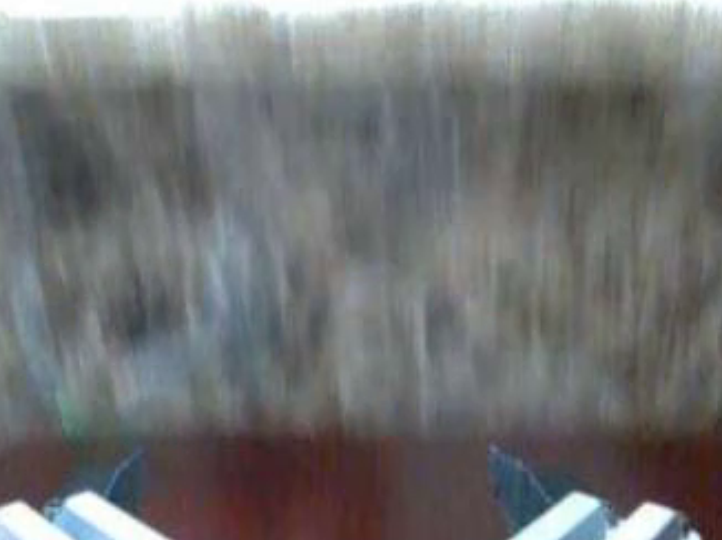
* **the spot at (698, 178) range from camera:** 371 mm
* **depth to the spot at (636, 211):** 379 mm
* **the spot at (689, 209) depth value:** 379 mm
